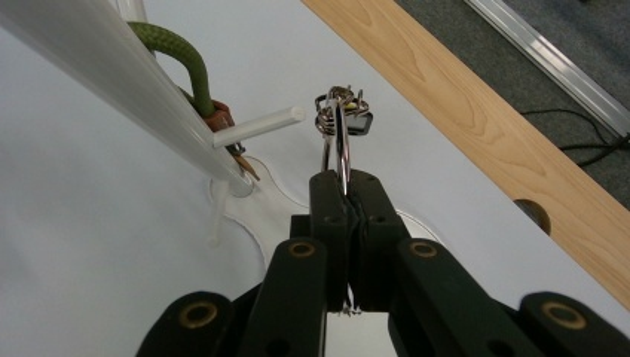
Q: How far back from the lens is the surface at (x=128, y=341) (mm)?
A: 266
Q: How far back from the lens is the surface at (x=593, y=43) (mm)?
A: 1057
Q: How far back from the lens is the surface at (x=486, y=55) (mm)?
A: 1033
